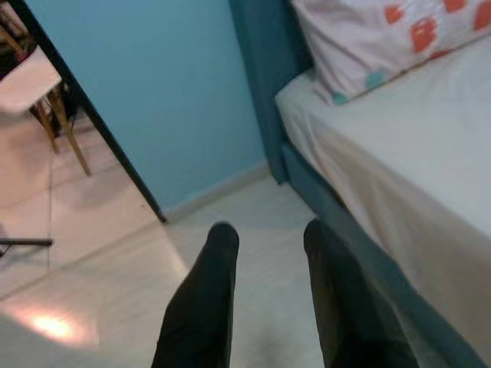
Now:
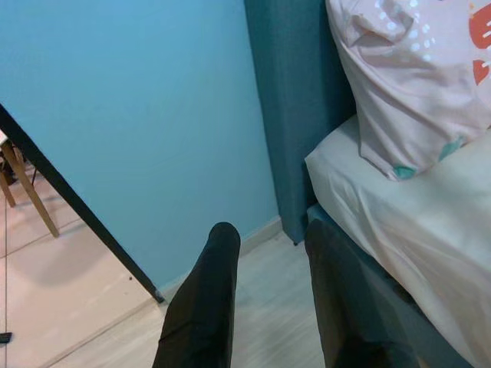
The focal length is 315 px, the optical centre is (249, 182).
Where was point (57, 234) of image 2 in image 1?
[90, 174]
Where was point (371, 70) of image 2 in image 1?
[311, 15]
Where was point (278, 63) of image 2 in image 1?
[246, 14]
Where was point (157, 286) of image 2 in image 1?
[162, 207]
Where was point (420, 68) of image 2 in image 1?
[344, 11]
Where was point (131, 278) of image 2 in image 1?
[143, 205]
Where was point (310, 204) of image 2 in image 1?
[283, 141]
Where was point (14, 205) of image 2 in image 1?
[58, 152]
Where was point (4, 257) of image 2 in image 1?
[48, 188]
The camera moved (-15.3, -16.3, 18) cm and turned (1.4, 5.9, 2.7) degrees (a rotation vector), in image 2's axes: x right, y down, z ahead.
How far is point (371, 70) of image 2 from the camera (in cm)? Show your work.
Match in image 1: (311, 15)
Lens distortion: small
Without the rotation = (311, 15) rotated by (-1.4, -5.9, -2.7) degrees = (270, 25)
Disparity in x = 270 − 371 = -101 px
Pixels from centre = 270 − 249 = 21 px
Depth = (focal length × move right − pixels from centre × move ahead) / disparity = (315 × (-15.3) − 21 × 18) / (-101) = (-4819.5 − 378) / (-101) = -5197.5 / (-101) = 51.5 cm
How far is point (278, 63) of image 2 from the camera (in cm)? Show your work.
Match in image 1: (246, 14)
Lens distortion: small
Without the rotation = (246, 14) rotated by (-1.4, -5.9, -2.7) degrees = (206, 24)
Disparity in x = 206 − 278 = -72 px
Pixels from centre = 206 − 249 = -43 px
Depth = (focal length × move right − pixels from centre × move ahead) / disparity = (315 × (-15.3) − (-43) × 18) / (-72) = (-4819.5 − (-774)) / (-72) = -4045.5 / (-72) = 56.2 cm
